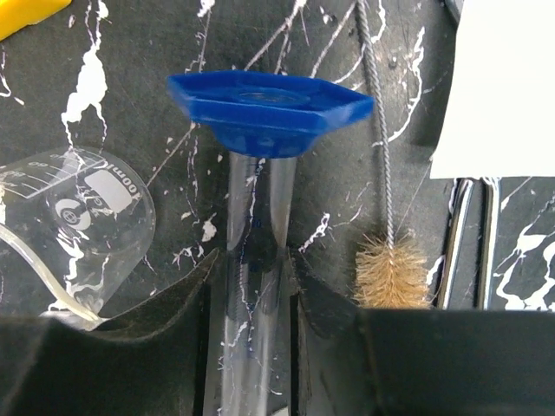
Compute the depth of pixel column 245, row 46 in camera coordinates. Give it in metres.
0.126 m
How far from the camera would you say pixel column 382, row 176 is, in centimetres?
13.9 cm
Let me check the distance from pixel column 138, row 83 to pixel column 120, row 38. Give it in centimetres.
1.5 cm
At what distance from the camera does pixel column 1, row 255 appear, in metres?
0.163 m
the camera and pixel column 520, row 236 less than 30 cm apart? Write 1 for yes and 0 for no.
1
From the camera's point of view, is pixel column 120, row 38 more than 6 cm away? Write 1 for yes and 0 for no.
1
